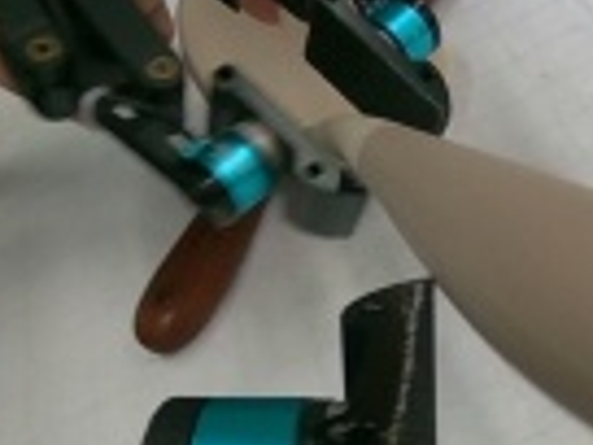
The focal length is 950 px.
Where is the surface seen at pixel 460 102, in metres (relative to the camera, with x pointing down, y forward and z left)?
(-0.040, 0.317, -0.055)

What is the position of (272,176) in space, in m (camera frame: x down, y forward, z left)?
(-0.009, 0.204, 0.004)

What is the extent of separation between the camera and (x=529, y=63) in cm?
31.4

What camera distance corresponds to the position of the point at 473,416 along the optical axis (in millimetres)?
233

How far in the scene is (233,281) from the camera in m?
0.31

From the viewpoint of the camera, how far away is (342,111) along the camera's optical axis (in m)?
0.22

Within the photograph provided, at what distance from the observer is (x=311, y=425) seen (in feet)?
0.26

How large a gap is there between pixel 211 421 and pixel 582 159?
0.704 ft

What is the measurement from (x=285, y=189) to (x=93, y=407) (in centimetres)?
12.2

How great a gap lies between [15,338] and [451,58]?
17.7 cm

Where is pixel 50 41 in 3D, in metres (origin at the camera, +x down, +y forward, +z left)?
(-0.035, 0.206, 0.048)

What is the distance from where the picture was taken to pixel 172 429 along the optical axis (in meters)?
0.08

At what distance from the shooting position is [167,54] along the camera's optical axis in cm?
20.6

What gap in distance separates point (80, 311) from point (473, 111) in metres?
0.15

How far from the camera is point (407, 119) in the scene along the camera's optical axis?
8.51 inches

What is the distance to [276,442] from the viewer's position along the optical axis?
0.08 meters

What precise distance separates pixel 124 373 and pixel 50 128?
0.16m
